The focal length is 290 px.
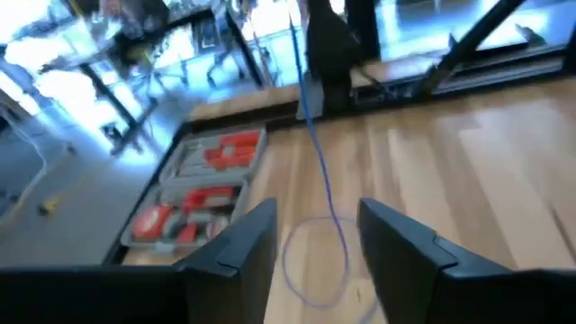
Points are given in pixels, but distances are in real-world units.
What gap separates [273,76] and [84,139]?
211.7cm

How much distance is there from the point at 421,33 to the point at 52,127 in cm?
417.4

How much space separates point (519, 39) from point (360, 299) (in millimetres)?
498

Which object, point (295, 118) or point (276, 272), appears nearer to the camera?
point (276, 272)

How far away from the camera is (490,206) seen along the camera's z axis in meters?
0.34

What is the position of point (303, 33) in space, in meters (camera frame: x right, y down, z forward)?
(0.020, -0.199, 0.440)

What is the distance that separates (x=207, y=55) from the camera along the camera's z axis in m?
3.19

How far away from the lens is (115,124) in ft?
9.30

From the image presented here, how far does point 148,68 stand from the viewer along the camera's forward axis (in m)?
3.08

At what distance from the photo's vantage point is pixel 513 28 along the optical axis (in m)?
0.51

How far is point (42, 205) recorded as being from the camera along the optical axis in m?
2.32

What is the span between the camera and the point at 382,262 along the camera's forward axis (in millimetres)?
83

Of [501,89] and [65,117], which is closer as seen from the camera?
[501,89]

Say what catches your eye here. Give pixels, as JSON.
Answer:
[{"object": "strand", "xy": [313, 135]}]

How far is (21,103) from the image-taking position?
11.224 ft

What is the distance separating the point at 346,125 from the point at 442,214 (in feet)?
0.75

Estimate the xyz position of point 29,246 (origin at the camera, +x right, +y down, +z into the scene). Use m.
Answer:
(-1.802, 0.561, 1.985)

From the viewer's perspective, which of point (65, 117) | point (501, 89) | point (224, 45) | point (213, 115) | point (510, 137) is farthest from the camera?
point (65, 117)
